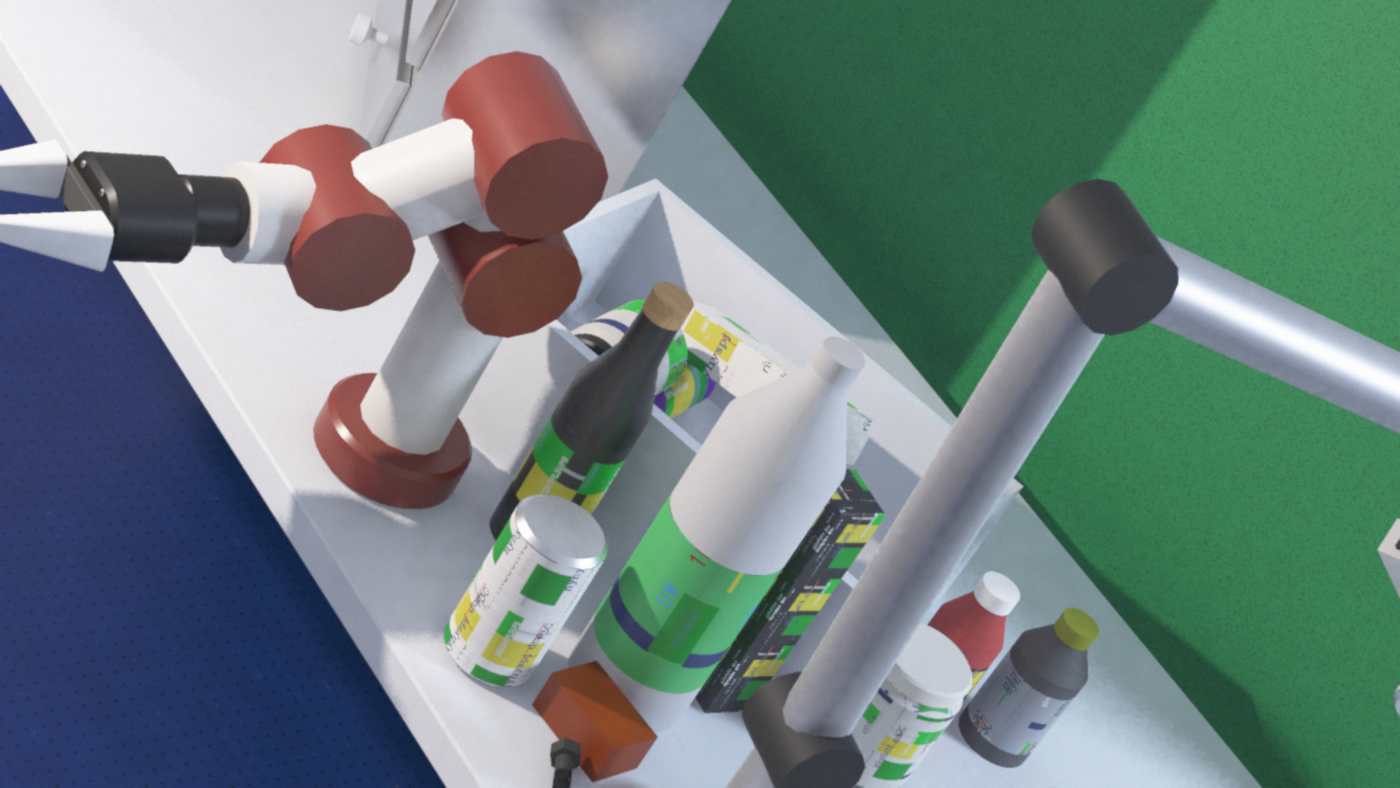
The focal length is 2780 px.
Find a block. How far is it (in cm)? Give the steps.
Pixel: (595, 720)
Opposite edges: (555, 672), (633, 769)
Apparent span = sqrt((633 - 555)**2 + (769 - 672)**2) = 124 px
True span ~ 8.1 cm
Depth = focal length * true span / apparent span = 2780 * 8.1 / 124 = 181.6 cm
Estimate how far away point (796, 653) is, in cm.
193.6
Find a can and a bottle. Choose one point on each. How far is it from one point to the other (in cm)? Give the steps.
Can: at (525, 590), depth ~ 178.2 cm
Bottle: at (724, 536), depth ~ 177.2 cm
Offset across the image ~ 13.2 cm
Depth offset = 178.2 - 177.2 = 1.0 cm
Total distance = sqrt(offset across the image**2 + depth offset**2) = sqrt(13.2**2 + 1.0**2) = 13.2 cm
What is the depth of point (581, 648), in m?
1.873
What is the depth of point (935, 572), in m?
1.625
